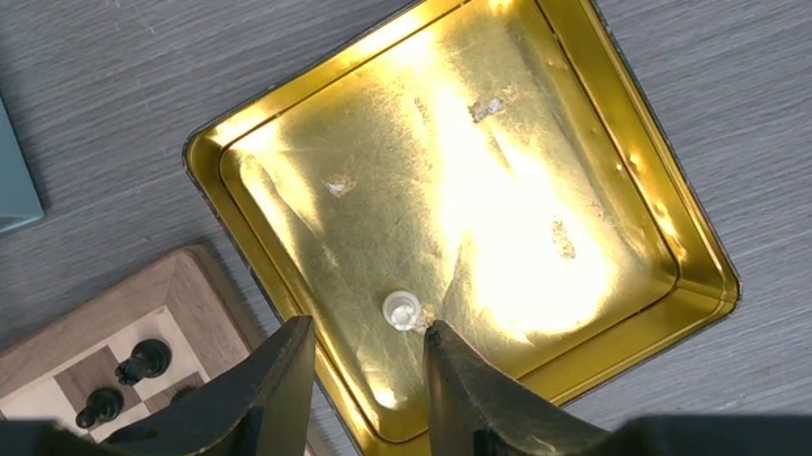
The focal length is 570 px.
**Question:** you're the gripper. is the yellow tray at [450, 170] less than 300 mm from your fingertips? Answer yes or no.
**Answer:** yes

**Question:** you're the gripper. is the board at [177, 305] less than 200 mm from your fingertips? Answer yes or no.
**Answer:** yes

